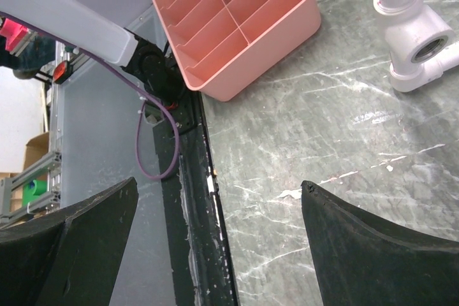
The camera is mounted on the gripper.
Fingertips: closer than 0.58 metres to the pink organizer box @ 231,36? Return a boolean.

True

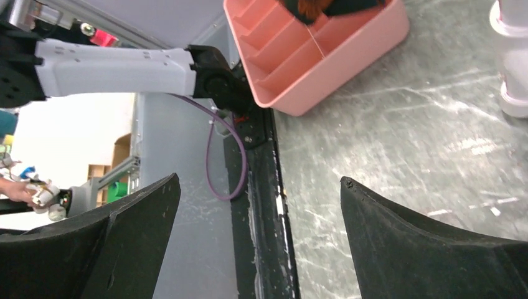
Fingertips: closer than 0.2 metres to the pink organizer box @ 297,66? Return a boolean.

False

